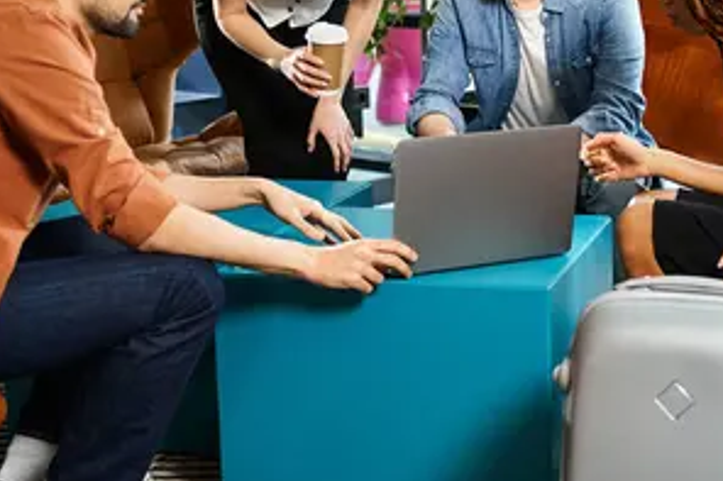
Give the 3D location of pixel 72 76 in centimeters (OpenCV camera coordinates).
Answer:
(-42, -24, 228)

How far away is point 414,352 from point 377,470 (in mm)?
225

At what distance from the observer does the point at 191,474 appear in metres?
2.95

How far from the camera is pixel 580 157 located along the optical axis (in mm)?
2515

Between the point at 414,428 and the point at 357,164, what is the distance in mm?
3344

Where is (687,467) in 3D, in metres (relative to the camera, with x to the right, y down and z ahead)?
(0.41, 0.29, 1.96)

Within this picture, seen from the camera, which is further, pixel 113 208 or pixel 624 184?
pixel 624 184

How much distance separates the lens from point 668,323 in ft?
6.43

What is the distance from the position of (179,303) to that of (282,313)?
179mm

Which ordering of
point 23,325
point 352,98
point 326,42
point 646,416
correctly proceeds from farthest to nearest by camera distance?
point 352,98 → point 326,42 → point 23,325 → point 646,416

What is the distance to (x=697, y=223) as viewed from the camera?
2.50m

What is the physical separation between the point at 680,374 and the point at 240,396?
0.91 meters

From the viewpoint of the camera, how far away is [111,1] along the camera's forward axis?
2.42 metres

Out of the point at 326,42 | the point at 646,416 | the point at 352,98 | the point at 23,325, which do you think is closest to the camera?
the point at 646,416

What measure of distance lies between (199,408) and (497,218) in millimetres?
844

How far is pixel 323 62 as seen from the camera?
2.97 metres

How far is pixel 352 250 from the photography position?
2411 millimetres

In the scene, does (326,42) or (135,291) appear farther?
(326,42)

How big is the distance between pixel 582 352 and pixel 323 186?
117cm

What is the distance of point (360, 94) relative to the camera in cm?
596

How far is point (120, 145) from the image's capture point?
2332 mm

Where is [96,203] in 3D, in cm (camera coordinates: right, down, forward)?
(-38, -5, 231)

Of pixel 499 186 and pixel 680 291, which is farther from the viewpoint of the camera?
pixel 499 186
